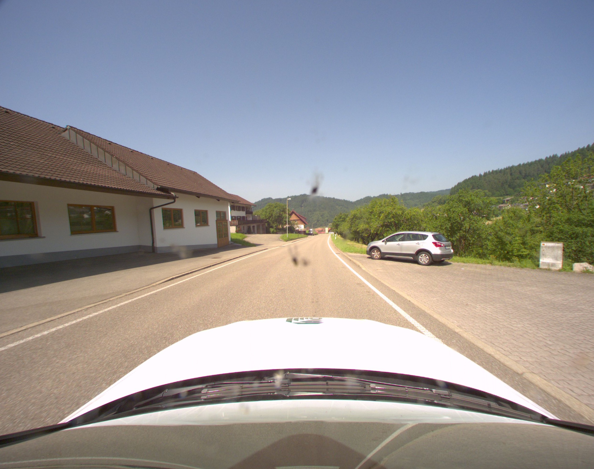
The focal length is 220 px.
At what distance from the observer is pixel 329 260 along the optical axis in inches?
492

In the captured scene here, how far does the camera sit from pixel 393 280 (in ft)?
23.3

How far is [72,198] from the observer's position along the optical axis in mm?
10869

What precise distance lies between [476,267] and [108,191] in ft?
54.4

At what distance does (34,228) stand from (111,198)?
12.7 ft

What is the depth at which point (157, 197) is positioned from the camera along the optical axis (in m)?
12.9

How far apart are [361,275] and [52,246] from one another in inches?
532

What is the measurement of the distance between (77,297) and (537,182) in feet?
127

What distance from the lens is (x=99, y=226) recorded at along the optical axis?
42.1ft

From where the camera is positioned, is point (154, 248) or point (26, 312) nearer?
point (26, 312)

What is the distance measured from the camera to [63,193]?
1047cm

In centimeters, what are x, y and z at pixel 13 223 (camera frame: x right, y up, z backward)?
(-1188, 41, -917)

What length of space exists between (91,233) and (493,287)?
57.1ft

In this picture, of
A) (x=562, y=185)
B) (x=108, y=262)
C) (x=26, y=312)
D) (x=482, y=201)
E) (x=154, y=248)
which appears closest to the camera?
(x=26, y=312)

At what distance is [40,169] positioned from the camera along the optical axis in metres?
8.27

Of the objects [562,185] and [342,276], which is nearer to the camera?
[342,276]

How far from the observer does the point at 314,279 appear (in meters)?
7.42

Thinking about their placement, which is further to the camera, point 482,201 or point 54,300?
point 482,201

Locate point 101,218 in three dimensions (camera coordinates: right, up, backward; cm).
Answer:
(-1142, 81, -1274)

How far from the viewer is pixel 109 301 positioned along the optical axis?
5380mm

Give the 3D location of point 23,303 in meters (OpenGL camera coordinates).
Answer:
(-6.38, -1.59, -5.11)

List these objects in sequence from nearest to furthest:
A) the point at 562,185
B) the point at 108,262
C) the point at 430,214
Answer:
the point at 108,262
the point at 562,185
the point at 430,214

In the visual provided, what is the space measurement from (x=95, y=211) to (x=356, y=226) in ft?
80.2
